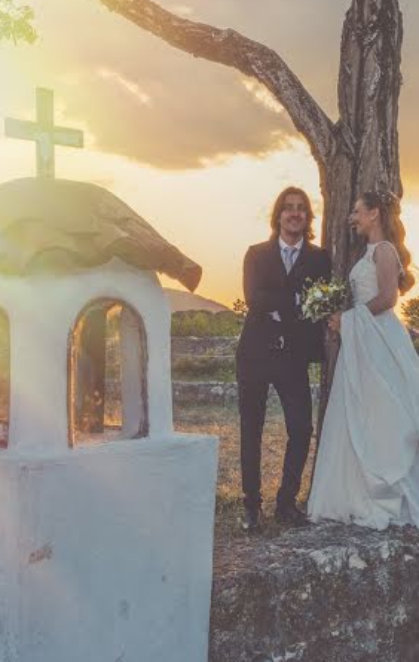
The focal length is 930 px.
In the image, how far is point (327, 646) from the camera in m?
4.90

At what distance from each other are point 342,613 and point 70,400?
2.28 metres

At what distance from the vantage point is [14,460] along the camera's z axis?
335 centimetres

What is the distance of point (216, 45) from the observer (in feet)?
23.7

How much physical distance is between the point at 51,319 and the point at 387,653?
2996mm

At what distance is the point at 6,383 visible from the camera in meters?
3.60

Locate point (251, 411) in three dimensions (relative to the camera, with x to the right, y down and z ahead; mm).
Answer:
(269, 509, 5916)

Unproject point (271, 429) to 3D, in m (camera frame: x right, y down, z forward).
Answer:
(0.86, 1.36, 12.96)

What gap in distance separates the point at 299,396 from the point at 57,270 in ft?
8.86

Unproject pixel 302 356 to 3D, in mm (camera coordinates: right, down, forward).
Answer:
(592, 161, 5957)

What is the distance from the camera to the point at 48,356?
3.47 metres

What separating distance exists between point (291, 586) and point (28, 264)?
7.53 ft

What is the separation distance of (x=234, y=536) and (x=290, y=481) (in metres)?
0.58

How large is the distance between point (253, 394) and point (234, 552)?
1.28m

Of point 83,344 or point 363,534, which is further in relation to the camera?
point 363,534

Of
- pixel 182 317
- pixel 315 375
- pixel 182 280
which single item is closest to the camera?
pixel 182 280

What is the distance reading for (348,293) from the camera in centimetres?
604

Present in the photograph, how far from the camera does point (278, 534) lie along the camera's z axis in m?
5.54

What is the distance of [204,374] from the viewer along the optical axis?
1978cm

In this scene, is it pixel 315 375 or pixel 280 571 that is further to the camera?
pixel 315 375

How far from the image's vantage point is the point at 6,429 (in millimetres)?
3644

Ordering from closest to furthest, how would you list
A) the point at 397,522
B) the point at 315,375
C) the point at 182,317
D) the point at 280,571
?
1. the point at 280,571
2. the point at 397,522
3. the point at 315,375
4. the point at 182,317

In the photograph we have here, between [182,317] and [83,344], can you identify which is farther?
[182,317]
